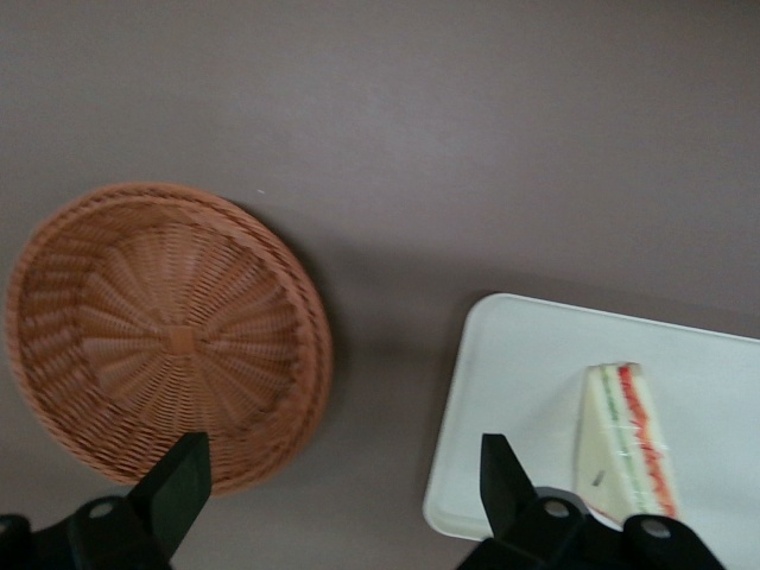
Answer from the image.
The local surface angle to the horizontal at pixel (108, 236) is 56 degrees.
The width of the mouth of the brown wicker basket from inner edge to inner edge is 10.6 inches.
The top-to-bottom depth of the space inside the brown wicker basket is 1.8 inches.
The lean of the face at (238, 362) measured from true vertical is 88 degrees.
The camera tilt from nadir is 12 degrees.
